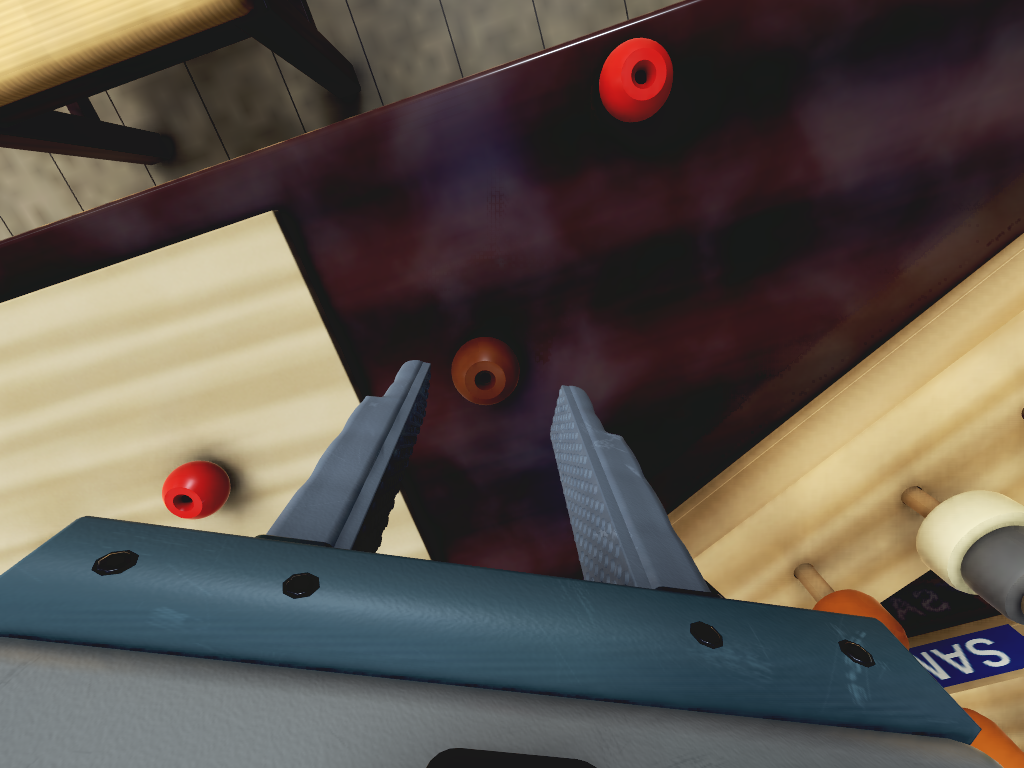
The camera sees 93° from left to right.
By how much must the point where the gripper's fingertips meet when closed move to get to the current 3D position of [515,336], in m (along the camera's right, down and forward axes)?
(0.010, -0.031, 0.043)

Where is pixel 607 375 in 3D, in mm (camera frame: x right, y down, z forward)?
(51, -5, 260)

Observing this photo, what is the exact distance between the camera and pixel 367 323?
246 mm

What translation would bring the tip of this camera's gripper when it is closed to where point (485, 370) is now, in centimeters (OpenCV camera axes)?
(-0.4, -1.3, 1.9)

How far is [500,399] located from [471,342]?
0.031 meters

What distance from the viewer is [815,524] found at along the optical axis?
9.81 inches

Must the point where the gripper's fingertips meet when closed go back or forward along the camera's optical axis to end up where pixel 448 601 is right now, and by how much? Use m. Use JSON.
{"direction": "back", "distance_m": 0.139}

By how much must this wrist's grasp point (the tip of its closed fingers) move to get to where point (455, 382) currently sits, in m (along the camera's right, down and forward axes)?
(-0.019, -0.007, 0.027)

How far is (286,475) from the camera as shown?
0.870 ft

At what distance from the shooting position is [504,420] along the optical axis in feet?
0.876

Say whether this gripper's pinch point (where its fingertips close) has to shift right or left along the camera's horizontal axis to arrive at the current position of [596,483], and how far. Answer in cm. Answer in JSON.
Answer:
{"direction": "right", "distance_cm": 3.1}

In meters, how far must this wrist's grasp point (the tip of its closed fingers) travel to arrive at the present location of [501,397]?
0.027

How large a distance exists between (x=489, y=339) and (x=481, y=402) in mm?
31

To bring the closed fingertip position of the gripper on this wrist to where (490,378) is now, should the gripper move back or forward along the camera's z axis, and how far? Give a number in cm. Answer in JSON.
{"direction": "forward", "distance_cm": 2.7}

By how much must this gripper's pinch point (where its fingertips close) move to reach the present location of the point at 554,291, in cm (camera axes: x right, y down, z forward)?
(3.0, -5.3, 3.6)

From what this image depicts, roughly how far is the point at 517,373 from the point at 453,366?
3.1 centimetres

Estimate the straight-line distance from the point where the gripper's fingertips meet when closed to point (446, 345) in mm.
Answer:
57

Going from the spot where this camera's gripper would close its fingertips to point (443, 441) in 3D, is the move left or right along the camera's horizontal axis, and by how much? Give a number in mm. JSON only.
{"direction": "left", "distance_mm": 30}

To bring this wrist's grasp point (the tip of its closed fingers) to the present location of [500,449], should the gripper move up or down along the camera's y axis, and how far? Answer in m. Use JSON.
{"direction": "down", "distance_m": 0.030}

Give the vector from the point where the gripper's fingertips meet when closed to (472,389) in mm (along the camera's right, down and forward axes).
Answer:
(-10, -4, 22)
